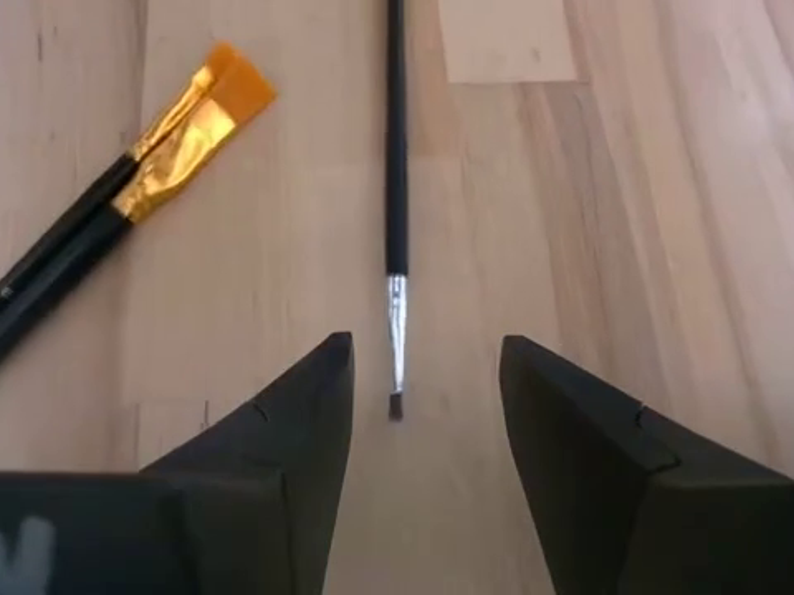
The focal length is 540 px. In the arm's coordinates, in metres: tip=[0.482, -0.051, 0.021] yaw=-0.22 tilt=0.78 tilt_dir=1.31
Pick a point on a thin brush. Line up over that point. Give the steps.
Thin brush: pixel (397, 157)
Spot straight below the gripper: (425, 416)
Gap right in the image ≈ -0.006 m
Gap up in the image ≈ 0.070 m
Image right, in the arm's axes = (cos(yaw), sin(yaw)) = (cos(-0.22), sin(-0.22)) = (0.976, -0.218)
Image up, in the arm's axes = (-sin(yaw), cos(yaw)) = (0.218, 0.976)
Move = gap right × image right + gap up × image up = -0.006 × (0.976, -0.218) + 0.070 × (0.218, 0.976) = (0.009, 0.070) m
Target = tip + move = (0.482, -0.051) + (0.009, 0.070) = (0.491, 0.019) m
Distance to move = √(0.009² + 0.070²) = 0.071 m
Lined up before moving (within 0.02 m)? 0.071 ≥ 0.02, so no
